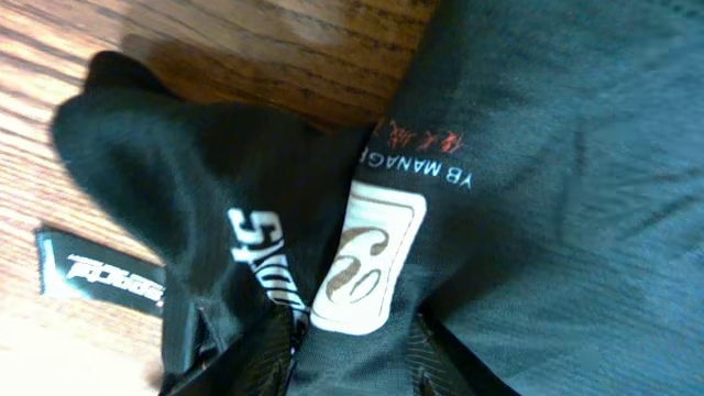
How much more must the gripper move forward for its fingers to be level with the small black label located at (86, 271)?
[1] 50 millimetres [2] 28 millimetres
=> 2
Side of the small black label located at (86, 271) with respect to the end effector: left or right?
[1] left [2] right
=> 1
